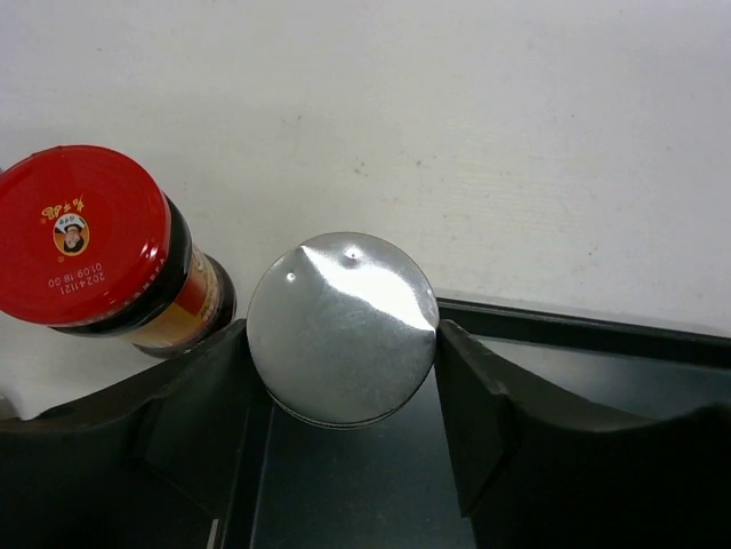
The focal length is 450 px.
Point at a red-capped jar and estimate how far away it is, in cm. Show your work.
Pixel: (103, 260)
Edges: (93, 335), (138, 164)
Size in pixels = √((138 - 93)² + (335 - 164)²) = 177 px
Physical size ≈ 6.3 cm
Depth = focal length · physical size / size in pixels = 450 · 6.3 / 177 = 16.0 cm
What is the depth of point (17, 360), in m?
0.265
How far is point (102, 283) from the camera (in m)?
0.146
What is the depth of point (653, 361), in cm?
28.8
